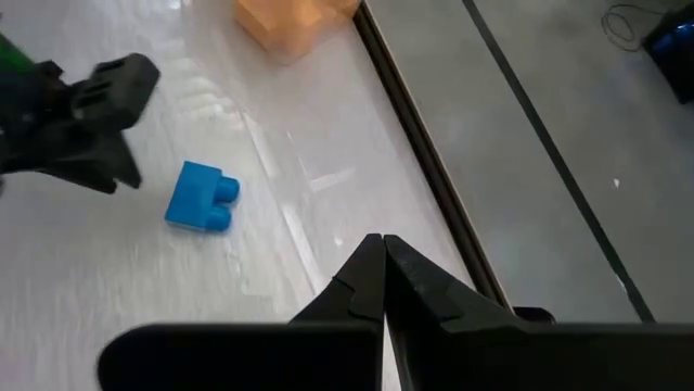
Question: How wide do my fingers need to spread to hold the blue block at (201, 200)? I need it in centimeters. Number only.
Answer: 6.2

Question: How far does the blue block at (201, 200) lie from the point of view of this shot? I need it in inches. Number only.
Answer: 13.9

